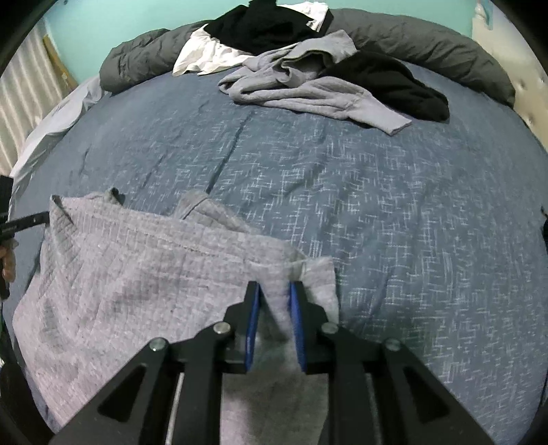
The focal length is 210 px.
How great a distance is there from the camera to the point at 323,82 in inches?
10.65

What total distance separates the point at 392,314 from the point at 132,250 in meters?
0.239

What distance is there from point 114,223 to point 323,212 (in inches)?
8.99

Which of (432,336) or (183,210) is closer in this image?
(432,336)

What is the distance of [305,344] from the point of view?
0.075m

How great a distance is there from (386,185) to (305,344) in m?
0.179

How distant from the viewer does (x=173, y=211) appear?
0.203 metres

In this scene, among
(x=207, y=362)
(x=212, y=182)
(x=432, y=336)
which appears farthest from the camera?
(x=212, y=182)

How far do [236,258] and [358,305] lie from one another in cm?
9.8

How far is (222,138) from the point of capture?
0.829 ft

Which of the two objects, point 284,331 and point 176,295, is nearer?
point 284,331

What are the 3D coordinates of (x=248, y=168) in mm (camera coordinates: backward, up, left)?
(-217, 72, 27)

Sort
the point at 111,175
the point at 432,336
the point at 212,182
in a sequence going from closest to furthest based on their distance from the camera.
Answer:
the point at 432,336 < the point at 212,182 < the point at 111,175

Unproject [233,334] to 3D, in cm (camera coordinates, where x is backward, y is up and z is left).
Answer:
(-8.0, -4.1, 1.7)

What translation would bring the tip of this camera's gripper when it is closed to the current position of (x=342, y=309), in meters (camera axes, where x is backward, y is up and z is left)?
(-0.015, -0.018, -0.050)

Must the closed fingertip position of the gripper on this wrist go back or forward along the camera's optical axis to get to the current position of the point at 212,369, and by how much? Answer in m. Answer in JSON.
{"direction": "back", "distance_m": 0.072}

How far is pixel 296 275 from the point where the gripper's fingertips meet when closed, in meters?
0.021

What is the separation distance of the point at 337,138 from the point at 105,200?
308 mm

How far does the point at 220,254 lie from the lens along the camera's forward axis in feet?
0.511

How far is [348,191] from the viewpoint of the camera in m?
0.189

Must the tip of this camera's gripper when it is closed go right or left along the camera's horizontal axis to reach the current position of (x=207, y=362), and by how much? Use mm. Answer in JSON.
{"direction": "left", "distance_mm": 24}

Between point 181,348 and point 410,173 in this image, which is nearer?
point 181,348

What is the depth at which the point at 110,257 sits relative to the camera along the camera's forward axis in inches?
7.02

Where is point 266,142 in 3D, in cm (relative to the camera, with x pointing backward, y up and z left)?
(-23.6, 11.3, 0.9)

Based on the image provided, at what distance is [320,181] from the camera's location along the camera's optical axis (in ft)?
0.647

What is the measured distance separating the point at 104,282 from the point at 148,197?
4.44 inches

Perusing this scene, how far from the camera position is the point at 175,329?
0.141 m
